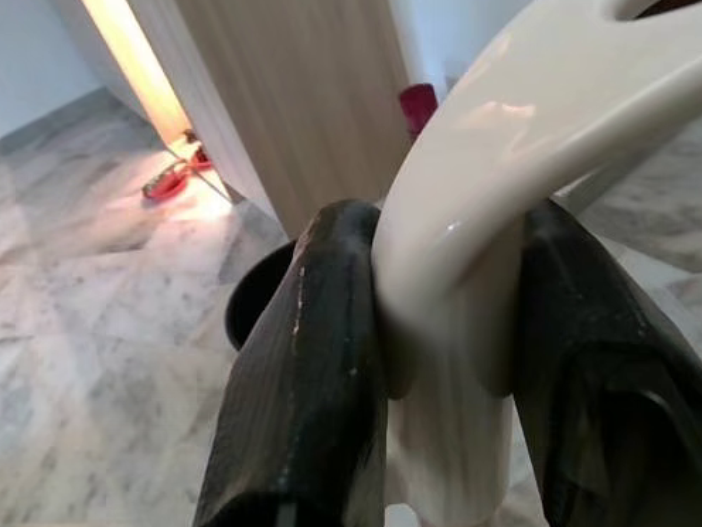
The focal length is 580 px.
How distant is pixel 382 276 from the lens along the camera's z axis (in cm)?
6.8

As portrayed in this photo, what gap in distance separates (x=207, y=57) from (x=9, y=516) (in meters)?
0.96

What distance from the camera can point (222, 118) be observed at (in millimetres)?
1260

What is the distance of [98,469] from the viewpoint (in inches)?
45.50

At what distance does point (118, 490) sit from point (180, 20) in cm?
89.9

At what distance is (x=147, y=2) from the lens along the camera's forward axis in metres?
1.22

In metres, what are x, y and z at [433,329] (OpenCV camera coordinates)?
(0.010, 0.008, 0.068)

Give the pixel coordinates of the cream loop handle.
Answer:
[520, 172]

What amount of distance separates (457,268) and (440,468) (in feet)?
0.15

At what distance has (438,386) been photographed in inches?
3.02

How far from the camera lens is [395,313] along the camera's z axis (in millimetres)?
69

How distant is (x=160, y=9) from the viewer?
1.17 m

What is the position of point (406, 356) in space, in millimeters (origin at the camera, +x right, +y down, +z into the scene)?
(7, 12, 73)

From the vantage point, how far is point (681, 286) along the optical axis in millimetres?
1035
